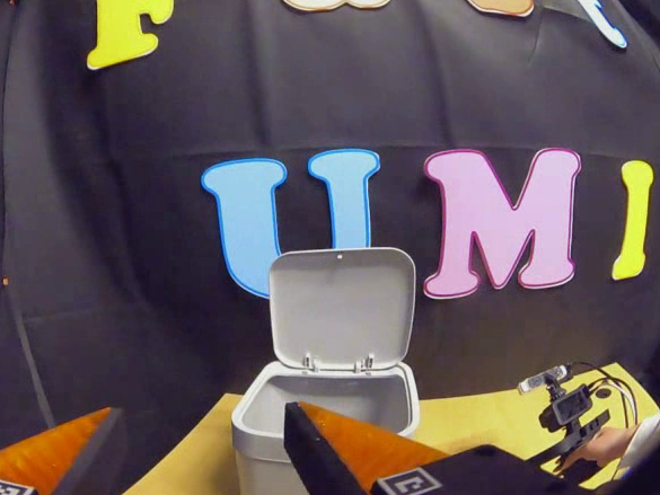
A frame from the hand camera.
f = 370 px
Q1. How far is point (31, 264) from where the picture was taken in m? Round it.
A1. Approximately 0.57 metres

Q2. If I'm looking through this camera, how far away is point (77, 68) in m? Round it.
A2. Approximately 0.57 metres

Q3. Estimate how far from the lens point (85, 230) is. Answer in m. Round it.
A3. Approximately 0.66 metres

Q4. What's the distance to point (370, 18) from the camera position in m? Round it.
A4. Approximately 0.57 metres

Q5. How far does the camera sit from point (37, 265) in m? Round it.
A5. Approximately 0.59 metres

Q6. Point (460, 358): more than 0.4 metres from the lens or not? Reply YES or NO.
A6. YES

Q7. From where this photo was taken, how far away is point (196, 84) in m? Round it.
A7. Approximately 0.61 metres

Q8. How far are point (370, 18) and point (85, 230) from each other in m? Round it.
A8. Approximately 0.80 metres

